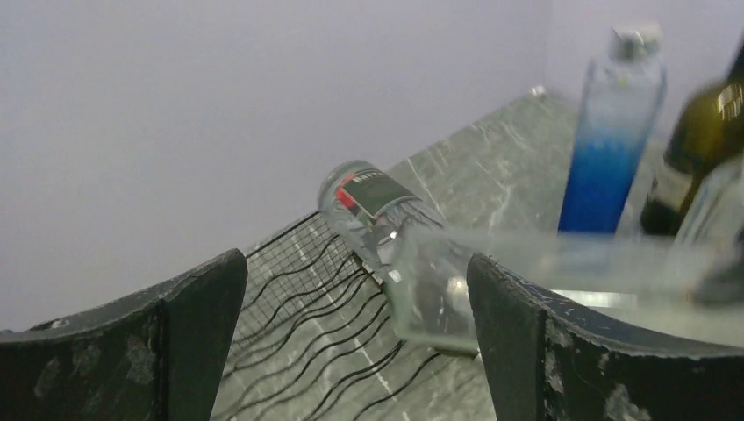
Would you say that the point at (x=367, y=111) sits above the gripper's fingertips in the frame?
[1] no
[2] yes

[2] yes

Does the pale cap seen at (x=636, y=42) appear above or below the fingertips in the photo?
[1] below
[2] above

[2] above

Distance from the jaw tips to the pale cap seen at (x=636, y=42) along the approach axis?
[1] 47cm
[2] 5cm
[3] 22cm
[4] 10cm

[3] 22cm

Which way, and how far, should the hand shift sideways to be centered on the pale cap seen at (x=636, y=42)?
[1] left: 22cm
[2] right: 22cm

[2] right: 22cm

